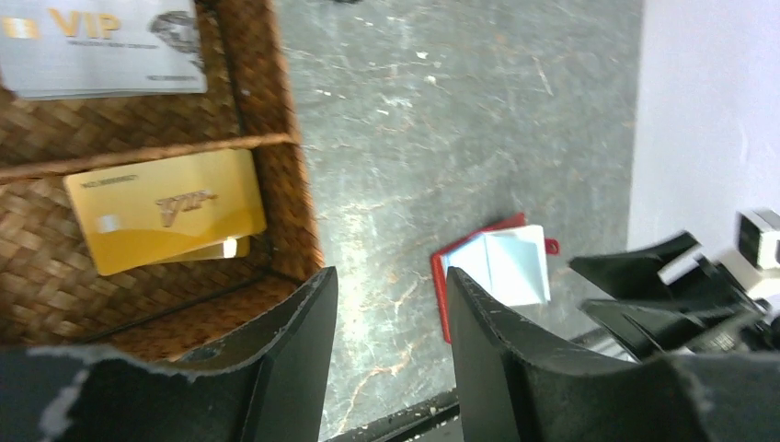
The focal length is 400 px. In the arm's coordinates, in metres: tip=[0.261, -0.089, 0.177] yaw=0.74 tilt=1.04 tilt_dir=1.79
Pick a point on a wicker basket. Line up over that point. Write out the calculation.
Wicker basket: at (275, 184)
Where the gripper would land: (242, 244)
Offset right in the image ≈ 0.012 m
Offset up in the image ≈ 0.039 m
Image right, in the arm's axes = (cos(yaw), sin(yaw)) = (cos(0.74), sin(0.74)) = (0.738, 0.674)
Image up, in the arm's axes = (-sin(yaw), cos(yaw)) = (-0.674, 0.738)
Move = offset right × image right + offset up × image up = 0.012 × (0.738, 0.674) + 0.039 × (-0.674, 0.738) = (-0.017, 0.037) m
Target = tip + move = (0.261, -0.089) + (-0.017, 0.037) = (0.244, -0.052) m
Distance to move = √((-0.017)² + 0.037²) = 0.041 m
Lined up to begin with (within 0.02 m)? 0.041 ≥ 0.02, so no
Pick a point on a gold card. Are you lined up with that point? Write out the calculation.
Gold card: at (166, 221)
Where the gripper would land: (242, 244)
Offset right in the image ≈ -0.047 m
Offset up in the image ≈ 0.016 m
Image right, in the arm's axes = (cos(yaw), sin(yaw)) = (cos(0.74), sin(0.74)) = (0.738, 0.674)
Image up, in the arm's axes = (-sin(yaw), cos(yaw)) = (-0.674, 0.738)
Move = offset right × image right + offset up × image up = -0.047 × (0.738, 0.674) + 0.016 × (-0.674, 0.738) = (-0.045, -0.020) m
Target = tip + move = (0.261, -0.089) + (-0.045, -0.020) = (0.216, -0.109) m
Distance to move = √((-0.045)² + (-0.020)²) = 0.049 m
Lined up (within 0.02 m)? 0.049 ≥ 0.02, so no
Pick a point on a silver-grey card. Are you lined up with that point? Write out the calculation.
Silver-grey card: at (101, 46)
Where the gripper would land: (242, 244)
Offset right in the image ≈ -0.076 m
Offset up in the image ≈ 0.106 m
Image right, in the arm's axes = (cos(yaw), sin(yaw)) = (cos(0.74), sin(0.74)) = (0.738, 0.674)
Image up, in the arm's axes = (-sin(yaw), cos(yaw)) = (-0.674, 0.738)
Move = offset right × image right + offset up × image up = -0.076 × (0.738, 0.674) + 0.106 × (-0.674, 0.738) = (-0.128, 0.027) m
Target = tip + move = (0.261, -0.089) + (-0.128, 0.027) = (0.133, -0.062) m
Distance to move = √((-0.128)² + 0.027²) = 0.131 m
Lined up (within 0.02 m)? 0.131 ≥ 0.02, so no
